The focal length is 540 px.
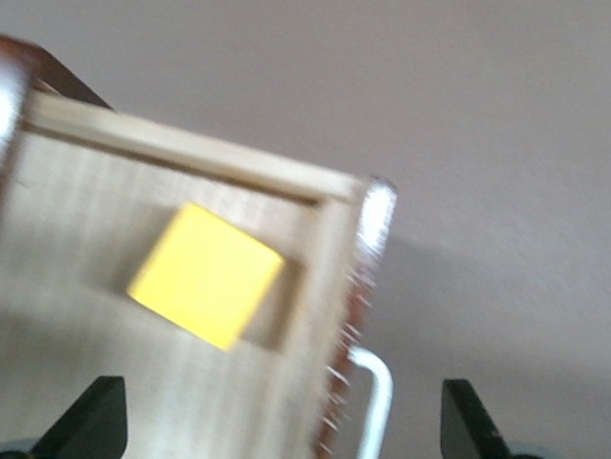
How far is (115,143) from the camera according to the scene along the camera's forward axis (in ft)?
0.804

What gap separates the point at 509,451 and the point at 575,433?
374mm

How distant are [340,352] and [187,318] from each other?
68 mm

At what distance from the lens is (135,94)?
404 mm

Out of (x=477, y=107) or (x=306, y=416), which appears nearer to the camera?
(x=306, y=416)

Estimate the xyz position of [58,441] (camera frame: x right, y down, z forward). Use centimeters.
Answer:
(-5.4, 4.6, 12.0)

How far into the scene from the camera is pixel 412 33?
0.424 metres

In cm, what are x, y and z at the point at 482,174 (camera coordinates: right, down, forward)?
(14.3, -4.5, 42.8)

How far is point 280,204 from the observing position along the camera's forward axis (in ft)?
0.959

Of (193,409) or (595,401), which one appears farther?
(595,401)

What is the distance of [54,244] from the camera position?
274mm

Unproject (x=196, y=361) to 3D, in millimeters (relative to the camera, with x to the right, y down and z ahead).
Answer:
(-57, 69, 286)

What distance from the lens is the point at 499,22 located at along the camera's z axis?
431 mm

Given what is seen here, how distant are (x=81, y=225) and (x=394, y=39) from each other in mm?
280

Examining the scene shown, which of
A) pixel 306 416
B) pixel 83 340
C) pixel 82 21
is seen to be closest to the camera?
pixel 306 416

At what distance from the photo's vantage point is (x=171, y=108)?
1.334ft

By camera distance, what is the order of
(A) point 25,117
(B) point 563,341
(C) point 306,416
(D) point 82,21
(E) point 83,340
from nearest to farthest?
(A) point 25,117 < (C) point 306,416 < (E) point 83,340 < (D) point 82,21 < (B) point 563,341

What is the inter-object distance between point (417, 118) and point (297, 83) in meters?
0.100

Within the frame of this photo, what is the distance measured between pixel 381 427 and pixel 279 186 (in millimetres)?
239

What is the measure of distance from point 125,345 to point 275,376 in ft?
0.259

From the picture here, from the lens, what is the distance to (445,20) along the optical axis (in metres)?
0.427

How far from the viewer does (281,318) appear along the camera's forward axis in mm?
290

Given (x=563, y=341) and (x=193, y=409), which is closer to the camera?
(x=193, y=409)
